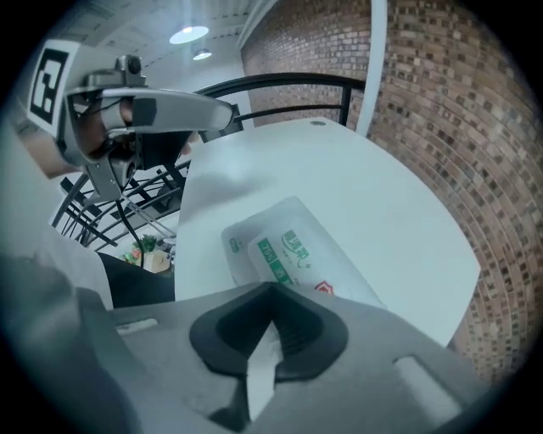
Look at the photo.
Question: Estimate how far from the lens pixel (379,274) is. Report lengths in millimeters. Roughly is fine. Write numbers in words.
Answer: one hundred thirty-seven millimetres

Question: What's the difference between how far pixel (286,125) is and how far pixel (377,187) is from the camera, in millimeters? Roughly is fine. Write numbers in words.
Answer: two hundred twenty-nine millimetres

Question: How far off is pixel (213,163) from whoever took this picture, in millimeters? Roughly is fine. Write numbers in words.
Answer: three hundred forty-eight millimetres

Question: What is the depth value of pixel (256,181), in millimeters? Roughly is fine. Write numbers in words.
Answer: two hundred sixty-eight millimetres

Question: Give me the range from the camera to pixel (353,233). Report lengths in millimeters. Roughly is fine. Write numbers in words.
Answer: one hundred seventy-six millimetres

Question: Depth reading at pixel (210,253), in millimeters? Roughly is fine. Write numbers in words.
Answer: one hundred eighty-four millimetres

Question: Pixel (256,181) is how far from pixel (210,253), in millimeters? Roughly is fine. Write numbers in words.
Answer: one hundred sixty-nine millimetres

